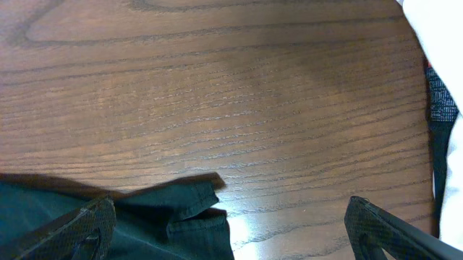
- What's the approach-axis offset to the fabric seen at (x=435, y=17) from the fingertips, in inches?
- 3.8 in
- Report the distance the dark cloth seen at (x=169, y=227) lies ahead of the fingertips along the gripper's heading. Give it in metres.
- 0.084 m
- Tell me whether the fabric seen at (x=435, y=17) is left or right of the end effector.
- right
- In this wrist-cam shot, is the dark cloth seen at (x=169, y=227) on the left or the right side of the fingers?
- left
